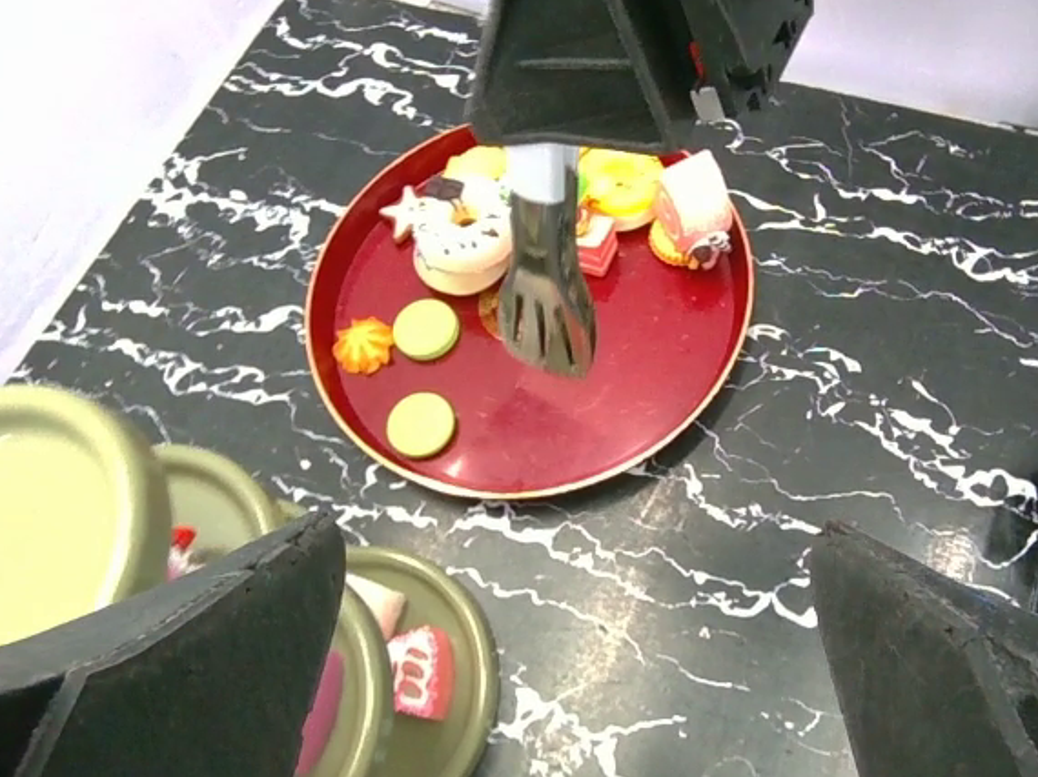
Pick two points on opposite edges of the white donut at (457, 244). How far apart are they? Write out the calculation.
Real size: about 6.6 cm
Edges: (459, 197), (465, 296)
Size in pixels = sqrt((465 - 459)^2 + (296 - 197)^2) = 99 px
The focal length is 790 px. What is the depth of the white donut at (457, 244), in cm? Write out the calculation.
Depth = focal length * real size / size in pixels = 790 * 6.6 / 99 = 52.7 cm
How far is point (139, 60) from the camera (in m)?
0.614
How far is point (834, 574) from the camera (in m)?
0.135
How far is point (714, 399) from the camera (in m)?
0.507
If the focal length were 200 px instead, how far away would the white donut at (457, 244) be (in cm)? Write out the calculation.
Depth = focal length * real size / size in pixels = 200 * 6.6 / 99 = 13.3 cm
